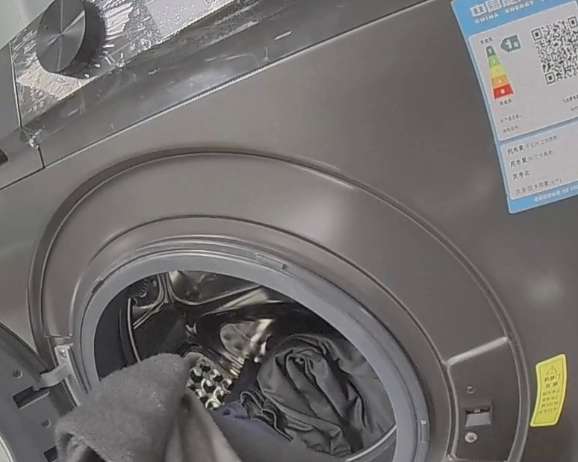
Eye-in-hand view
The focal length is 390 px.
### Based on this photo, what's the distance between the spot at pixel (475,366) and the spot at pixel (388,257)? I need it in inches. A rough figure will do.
4 in

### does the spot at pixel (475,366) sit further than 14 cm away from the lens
yes

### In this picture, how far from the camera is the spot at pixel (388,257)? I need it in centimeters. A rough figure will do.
25 cm

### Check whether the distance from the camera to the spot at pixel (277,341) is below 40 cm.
no

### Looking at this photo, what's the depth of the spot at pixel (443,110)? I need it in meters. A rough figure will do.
0.20 m

